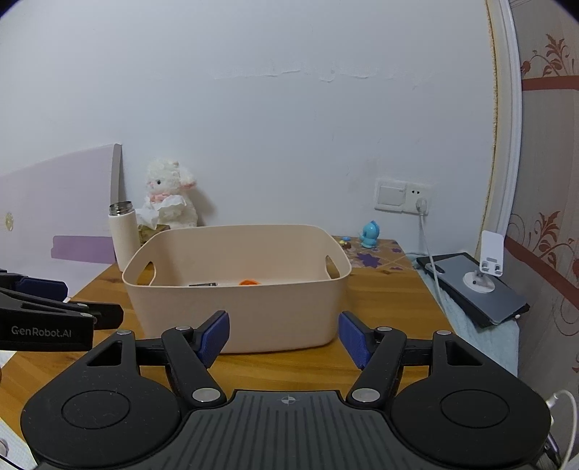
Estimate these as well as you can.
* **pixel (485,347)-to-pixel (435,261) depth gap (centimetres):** 21.5
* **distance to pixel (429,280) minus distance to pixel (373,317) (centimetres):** 20.8
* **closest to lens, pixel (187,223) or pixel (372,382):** pixel (372,382)
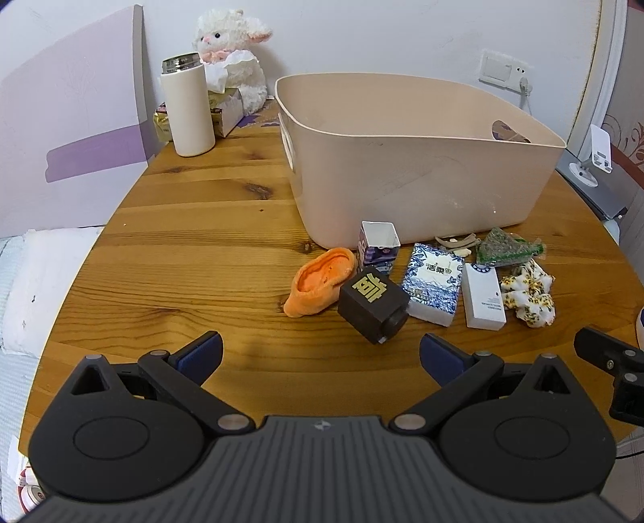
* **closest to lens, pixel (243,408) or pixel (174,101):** pixel (243,408)
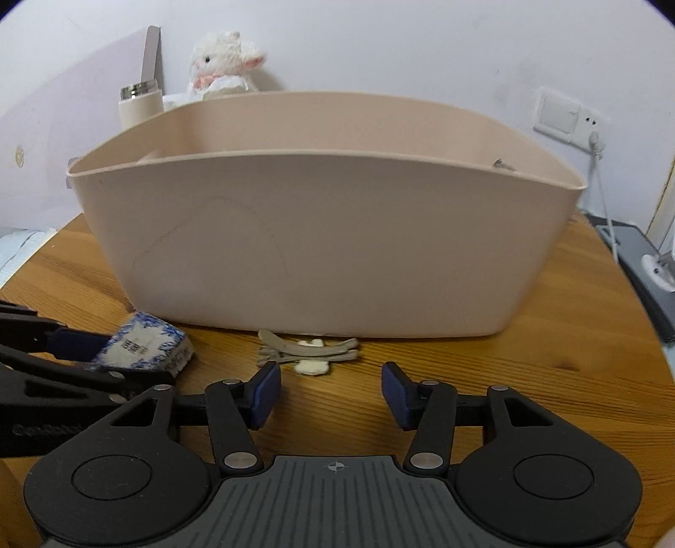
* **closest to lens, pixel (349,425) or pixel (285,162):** pixel (285,162)
